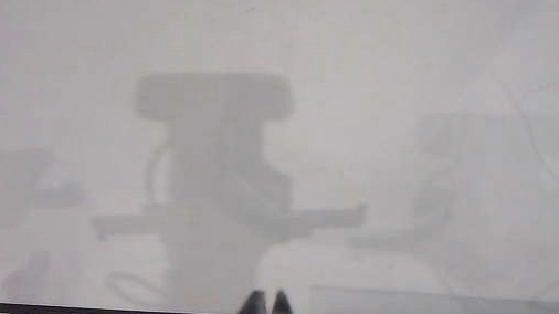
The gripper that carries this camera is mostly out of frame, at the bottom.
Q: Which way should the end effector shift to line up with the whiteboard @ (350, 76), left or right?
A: Pretty sure it's right.
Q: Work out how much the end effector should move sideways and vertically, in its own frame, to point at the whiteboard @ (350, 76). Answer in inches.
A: You'd move 1.3 inches right and 3.9 inches down.
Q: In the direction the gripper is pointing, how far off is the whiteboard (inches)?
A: Something like 12.4 inches.
